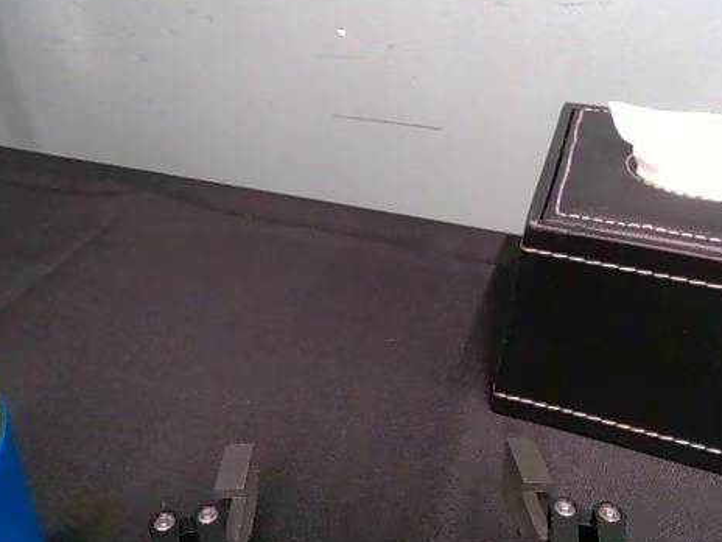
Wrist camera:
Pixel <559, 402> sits 25.0 centimetres from the camera.
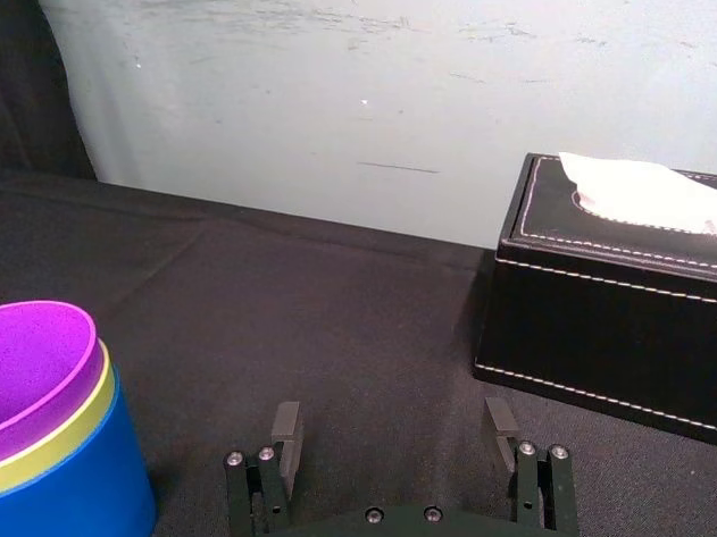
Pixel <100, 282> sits 35.4 centimetres from the camera.
